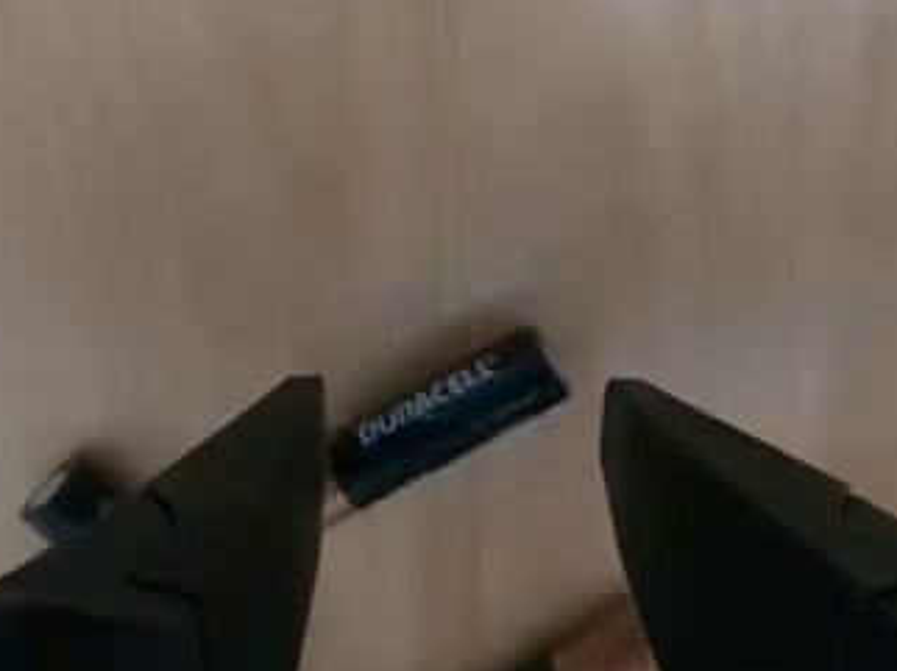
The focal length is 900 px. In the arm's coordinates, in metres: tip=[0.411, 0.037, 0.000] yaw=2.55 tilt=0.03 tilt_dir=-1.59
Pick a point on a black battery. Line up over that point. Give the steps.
Black battery: at (447, 416)
Going straight down, the gripper lands at: (473, 402)
Offset right in the picture ≈ -0.004 m
Offset up in the picture ≈ -0.001 m
Picture right, in the arm's axes = (cos(yaw), sin(yaw)) = (cos(2.55), sin(2.55)) = (-0.830, 0.558)
Picture up, in the arm's axes = (-sin(yaw), cos(yaw)) = (-0.558, -0.830)
Move = offset right × picture right + offset up × picture up = -0.004 × (-0.830, 0.558) + (-0.001) × (-0.558, -0.830) = (0.004, -0.001) m
Target = tip + move = (0.411, 0.037) + (0.004, -0.001) = (0.415, 0.036) m
Length of the move = √(0.004² + (-0.001)²) = 0.004 m
Lined up to begin with (within 0.02 m)? 0.004 < 0.02, so yes
